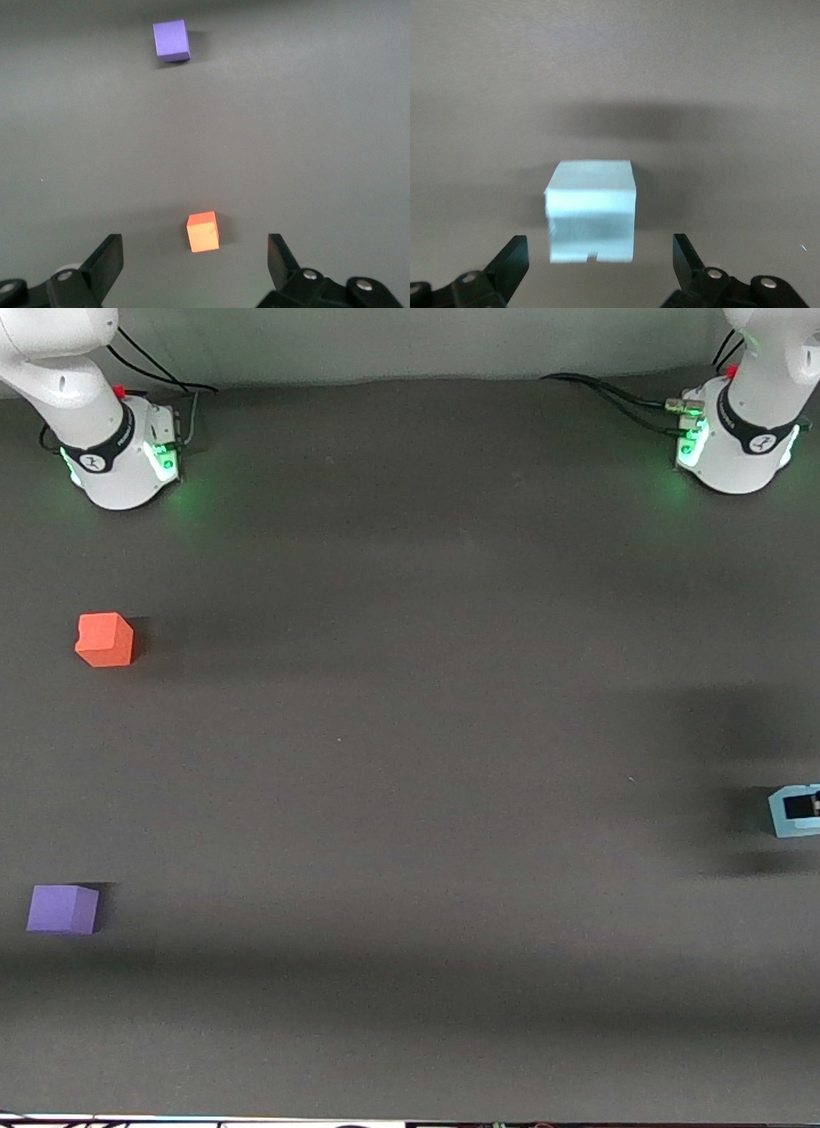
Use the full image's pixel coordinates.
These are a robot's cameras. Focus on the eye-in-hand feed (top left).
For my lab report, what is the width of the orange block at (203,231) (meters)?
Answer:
~0.066 meters
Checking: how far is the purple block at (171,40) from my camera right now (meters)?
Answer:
~0.486 meters
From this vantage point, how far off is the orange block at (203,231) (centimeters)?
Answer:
~54.0 centimeters
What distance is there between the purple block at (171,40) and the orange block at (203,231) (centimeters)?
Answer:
~40.2 centimeters
